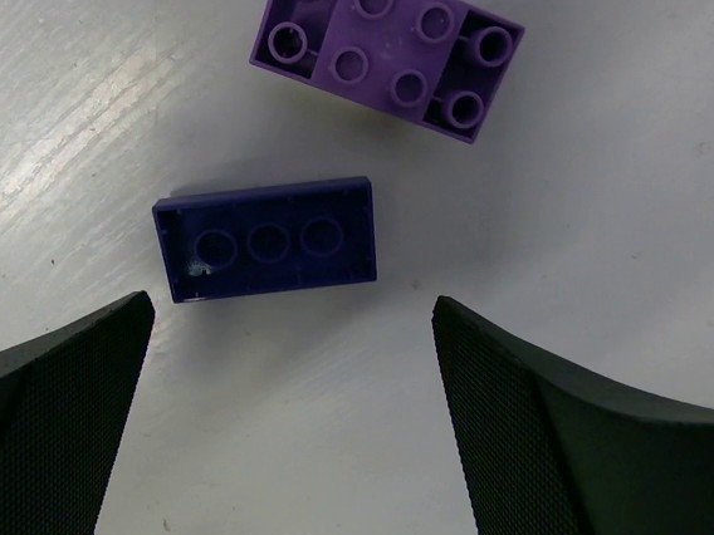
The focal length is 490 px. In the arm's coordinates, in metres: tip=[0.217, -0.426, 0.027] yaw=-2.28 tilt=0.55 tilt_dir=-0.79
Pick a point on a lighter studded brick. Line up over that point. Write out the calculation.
Lighter studded brick: at (387, 39)
Going straight down, the gripper lands at: (290, 298)
Error right in the image ~ 0.023 m
Error up in the image ~ 0.074 m
Image right, in the arm's axes = (cos(yaw), sin(yaw)) = (cos(-2.28), sin(-2.28)) = (-0.651, -0.759)
Image up, in the arm's axes = (-sin(yaw), cos(yaw)) = (0.759, -0.651)
Move = error right * image right + error up * image up = 0.023 * (-0.651, -0.759) + 0.074 * (0.759, -0.651) = (0.041, -0.066) m
New position = tip + move = (0.217, -0.426) + (0.041, -0.066) = (0.258, -0.492) m
Length of the move = sqrt(0.041**2 + (-0.066)**2) = 0.078 m
Already lined up (within 0.02 m)? 0.078 >= 0.02, so no
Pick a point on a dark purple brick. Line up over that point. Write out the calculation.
Dark purple brick: at (264, 243)
Going straight down, the gripper lands at: (290, 298)
Error right in the image ~ -0.008 m
Error up in the image ~ 0.018 m
Image right, in the arm's axes = (cos(yaw), sin(yaw)) = (cos(-2.28), sin(-2.28)) = (-0.651, -0.759)
Image up, in the arm's axes = (-sin(yaw), cos(yaw)) = (0.759, -0.651)
Move = error right * image right + error up * image up = -0.008 * (-0.651, -0.759) + 0.018 * (0.759, -0.651) = (0.019, -0.006) m
New position = tip + move = (0.217, -0.426) + (0.019, -0.006) = (0.236, -0.432) m
Length of the move = sqrt(0.019**2 + (-0.006)**2) = 0.01992 m
Already lined up (within 0.02 m)? 0.01992 < 0.02, so yes
